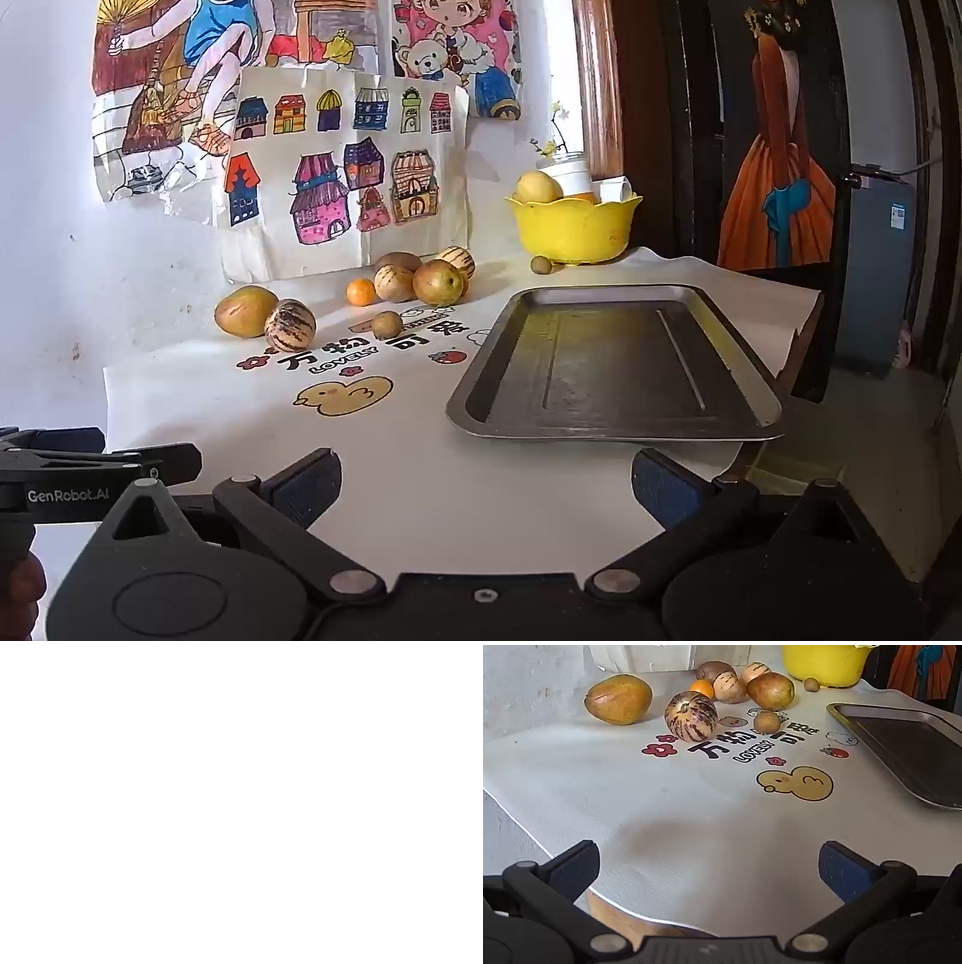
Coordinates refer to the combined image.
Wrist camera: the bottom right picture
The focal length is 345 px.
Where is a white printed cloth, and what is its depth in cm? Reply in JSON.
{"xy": [660, 810], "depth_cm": 22.2}
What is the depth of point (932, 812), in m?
0.237
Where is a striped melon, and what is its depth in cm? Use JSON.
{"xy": [691, 716], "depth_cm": 30.7}
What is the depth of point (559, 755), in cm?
28.0
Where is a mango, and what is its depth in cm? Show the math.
Position in the image: (619, 699)
Opposite edges: (607, 722), (630, 674)
Size in pixels = sqrt((630 - 607)**2 + (722 - 674)**2) = 53 px
Physical size ~ 5.5 cm
Distance from the camera = focal length * physical size / size in pixels = 345 * 5.5 / 53 = 35.8 cm
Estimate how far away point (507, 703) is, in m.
0.302
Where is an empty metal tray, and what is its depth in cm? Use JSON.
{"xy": [933, 754], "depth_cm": 35.6}
